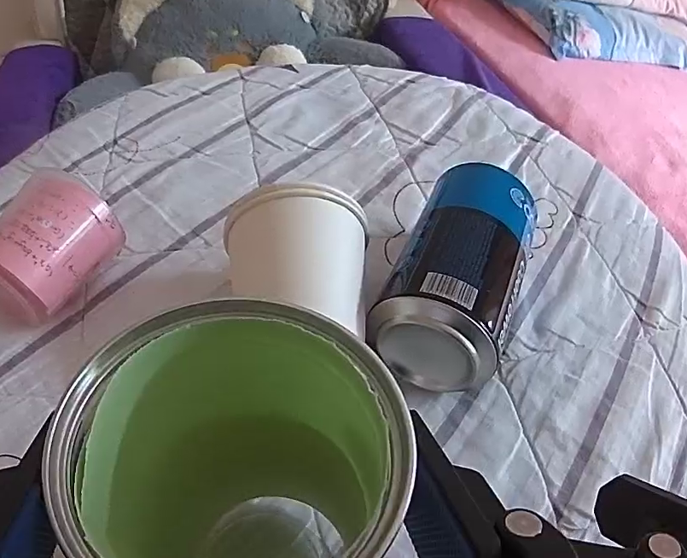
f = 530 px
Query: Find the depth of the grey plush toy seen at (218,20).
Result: 81.2 centimeters
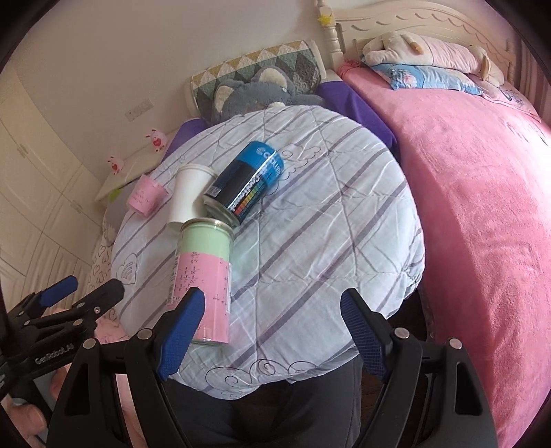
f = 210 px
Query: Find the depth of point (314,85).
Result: 82.0 centimeters
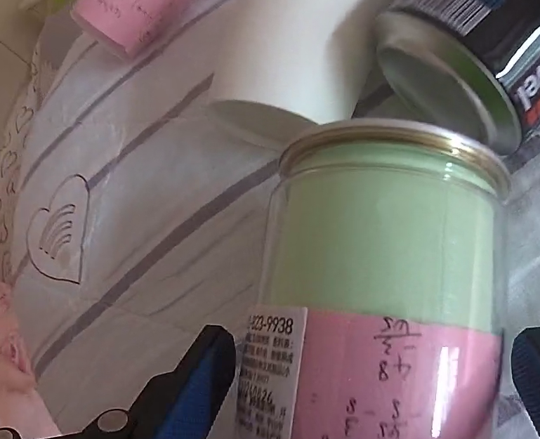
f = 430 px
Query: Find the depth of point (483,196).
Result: 9.3 centimeters
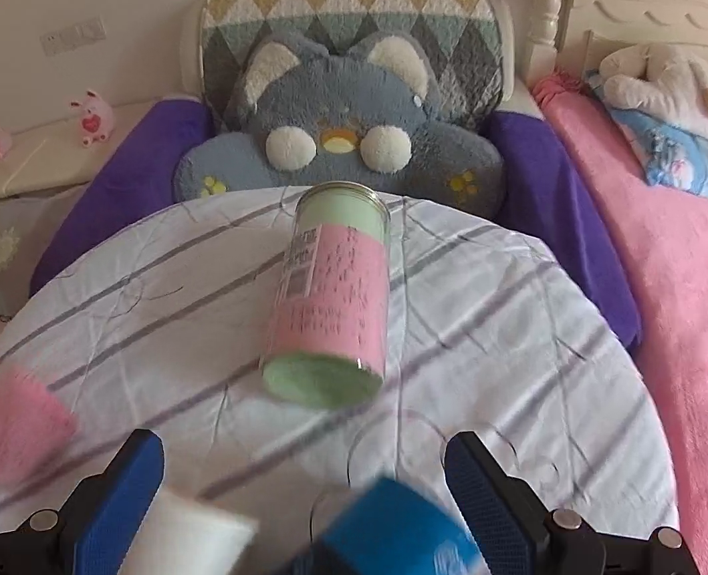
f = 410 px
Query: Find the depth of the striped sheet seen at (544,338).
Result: 26.2 centimeters
